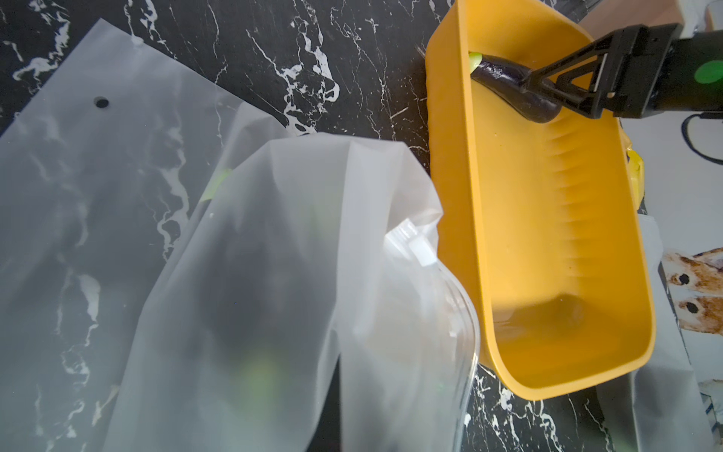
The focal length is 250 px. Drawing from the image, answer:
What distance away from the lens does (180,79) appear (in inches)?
7.41

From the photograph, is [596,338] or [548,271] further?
[548,271]

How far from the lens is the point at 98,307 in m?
0.152

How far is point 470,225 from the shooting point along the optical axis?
0.184 meters

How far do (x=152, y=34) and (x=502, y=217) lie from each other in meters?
0.358

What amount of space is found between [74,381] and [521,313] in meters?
0.373

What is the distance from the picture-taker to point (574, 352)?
24.6cm

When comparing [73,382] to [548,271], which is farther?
[548,271]

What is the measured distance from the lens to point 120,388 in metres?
0.150

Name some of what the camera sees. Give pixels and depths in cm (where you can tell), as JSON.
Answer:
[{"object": "yellow tray", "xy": [547, 234], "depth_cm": 31.6}, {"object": "eggplant", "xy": [504, 83], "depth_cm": 29.2}, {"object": "zip-top bag", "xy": [293, 234]}]

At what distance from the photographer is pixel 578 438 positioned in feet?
0.974

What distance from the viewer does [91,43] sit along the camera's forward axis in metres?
0.170

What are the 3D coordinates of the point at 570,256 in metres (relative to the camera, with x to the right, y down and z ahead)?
(0.269, 0.042, 0.312)

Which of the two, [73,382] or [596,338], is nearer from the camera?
[73,382]

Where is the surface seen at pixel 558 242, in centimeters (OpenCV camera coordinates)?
(25.8, 2.6, 31.7)

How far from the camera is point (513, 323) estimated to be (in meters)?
0.275

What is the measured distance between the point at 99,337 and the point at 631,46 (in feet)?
1.400

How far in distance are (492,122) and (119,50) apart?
359 mm
